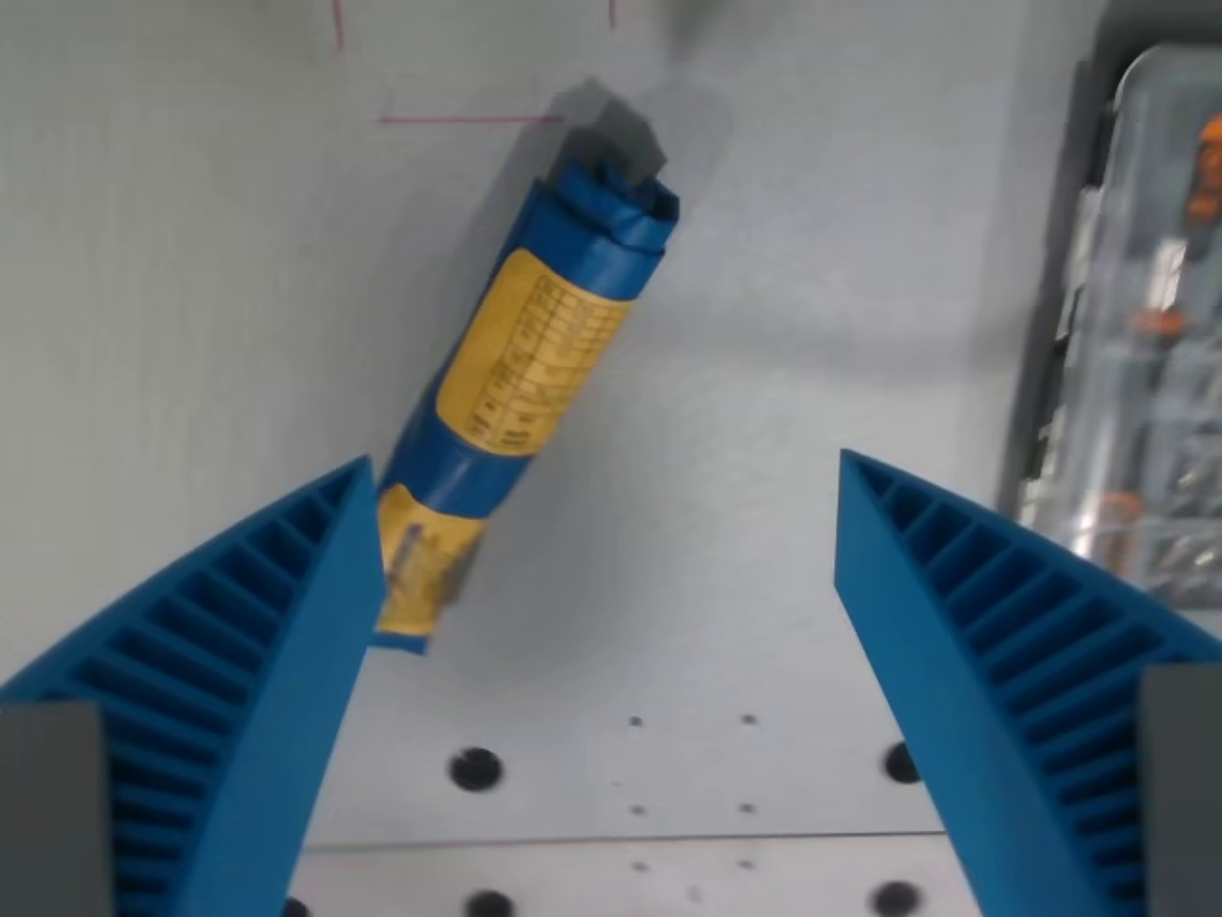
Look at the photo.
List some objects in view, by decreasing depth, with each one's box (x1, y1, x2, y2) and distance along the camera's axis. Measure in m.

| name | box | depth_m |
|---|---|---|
| clear plastic case | [1029, 46, 1222, 611] | 0.317 |
| blue and yellow roll | [374, 162, 678, 651] | 0.266 |

